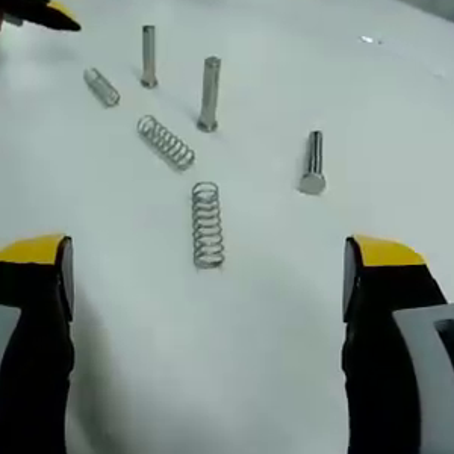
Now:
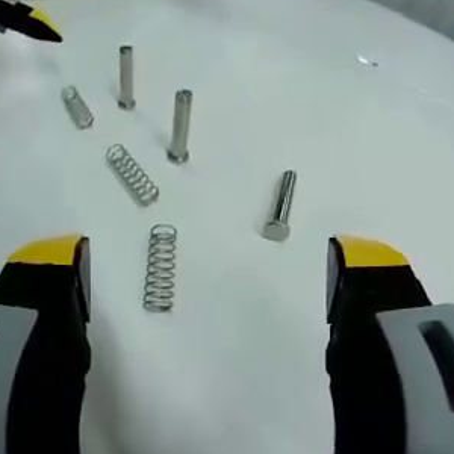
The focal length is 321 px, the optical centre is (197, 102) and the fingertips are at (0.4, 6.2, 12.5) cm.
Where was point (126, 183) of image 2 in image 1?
[160, 152]
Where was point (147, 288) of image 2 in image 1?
[196, 244]
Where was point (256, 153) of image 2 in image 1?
[281, 120]
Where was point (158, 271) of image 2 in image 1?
[203, 228]
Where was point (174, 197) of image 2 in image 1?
[208, 162]
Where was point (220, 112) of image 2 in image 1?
[240, 90]
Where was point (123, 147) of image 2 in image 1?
[153, 118]
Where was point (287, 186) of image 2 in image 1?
[315, 145]
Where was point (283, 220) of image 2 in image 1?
[318, 172]
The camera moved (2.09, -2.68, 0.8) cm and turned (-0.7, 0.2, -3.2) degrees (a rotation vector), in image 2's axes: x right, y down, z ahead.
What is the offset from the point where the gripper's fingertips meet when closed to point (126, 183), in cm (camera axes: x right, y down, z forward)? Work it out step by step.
In image 1: (160, 152)
Lens distortion: too large to triangulate
Depth ≈ 21.9 cm
Right of the camera ≈ -5.0 cm
Down from the camera ≈ 5.8 cm
Offset = (right, down, depth) - fingertips = (-5.0, 5.8, 21.9) - (0.4, 6.2, 12.5) = (-5.4, -0.4, 9.4) cm
Between the fingers? no
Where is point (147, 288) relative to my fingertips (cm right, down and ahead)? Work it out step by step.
In image 1: (196, 244)
Lens distortion: too large to triangulate
Depth ≈ 15.4 cm
Right of the camera ≈ -2.7 cm
Down from the camera ≈ 10.2 cm
Offset = (right, down, depth) - fingertips = (-2.7, 10.2, 15.4) - (0.4, 6.2, 12.5) = (-3.1, 4.0, 2.9) cm
Between the fingers? no
